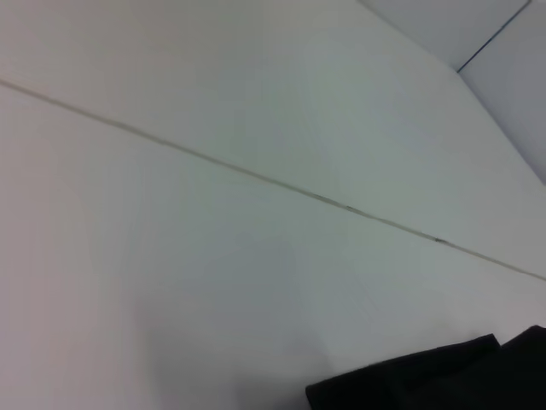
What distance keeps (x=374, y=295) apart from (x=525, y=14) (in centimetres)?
84.3

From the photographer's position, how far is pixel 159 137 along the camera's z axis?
0.974ft

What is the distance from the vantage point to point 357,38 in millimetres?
730

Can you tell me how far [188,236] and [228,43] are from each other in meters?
0.244

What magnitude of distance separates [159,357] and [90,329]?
29 millimetres

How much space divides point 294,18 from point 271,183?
34.1 centimetres

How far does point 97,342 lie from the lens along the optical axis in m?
0.190

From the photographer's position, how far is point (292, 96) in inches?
17.89

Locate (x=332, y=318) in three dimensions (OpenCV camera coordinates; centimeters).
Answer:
(3.6, 6.0, 28.4)

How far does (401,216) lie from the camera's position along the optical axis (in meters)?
0.429

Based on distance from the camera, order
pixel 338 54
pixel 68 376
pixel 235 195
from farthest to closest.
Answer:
pixel 338 54
pixel 235 195
pixel 68 376

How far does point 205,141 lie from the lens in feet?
1.060

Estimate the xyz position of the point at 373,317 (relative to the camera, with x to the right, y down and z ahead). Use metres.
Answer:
(0.063, 0.065, 0.309)

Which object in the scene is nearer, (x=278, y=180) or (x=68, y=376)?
(x=68, y=376)

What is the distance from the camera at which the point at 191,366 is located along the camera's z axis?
20.8cm

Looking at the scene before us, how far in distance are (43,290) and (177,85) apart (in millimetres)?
194

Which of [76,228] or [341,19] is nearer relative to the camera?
[76,228]

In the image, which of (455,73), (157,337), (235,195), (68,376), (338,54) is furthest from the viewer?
(455,73)

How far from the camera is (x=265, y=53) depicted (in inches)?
18.97

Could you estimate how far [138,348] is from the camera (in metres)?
0.198

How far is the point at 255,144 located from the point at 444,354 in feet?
0.597

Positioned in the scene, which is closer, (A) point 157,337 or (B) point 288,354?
(A) point 157,337

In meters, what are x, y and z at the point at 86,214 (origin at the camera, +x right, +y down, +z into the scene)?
(-0.078, 0.003, 0.227)
